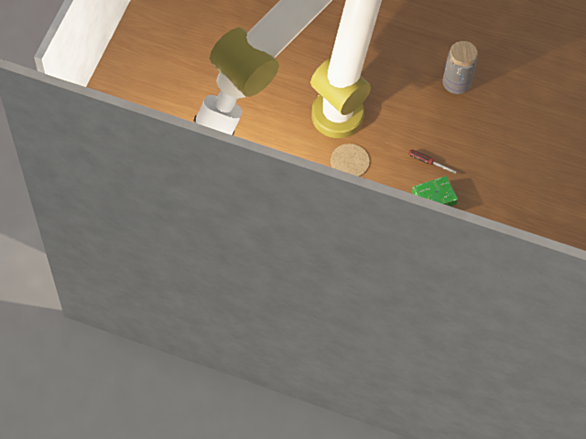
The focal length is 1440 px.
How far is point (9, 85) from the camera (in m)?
3.15
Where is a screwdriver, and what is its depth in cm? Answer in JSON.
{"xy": [427, 159], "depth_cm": 362.3}
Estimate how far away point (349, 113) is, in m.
3.63
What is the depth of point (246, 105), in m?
3.70
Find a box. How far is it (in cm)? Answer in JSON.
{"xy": [437, 191], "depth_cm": 356.9}
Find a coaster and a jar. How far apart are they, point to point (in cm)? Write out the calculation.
Coaster: pixel (350, 159), depth ≈ 363.3 cm
Jar: pixel (460, 67), depth ≈ 362.3 cm
Offset in the image plane ≈ 36.1 cm
Depth offset = 363.3 - 362.3 = 1.0 cm
Straight-line distance = √(offset in the image plane² + depth offset²) = √(36.1² + 1.0²) = 36.1 cm
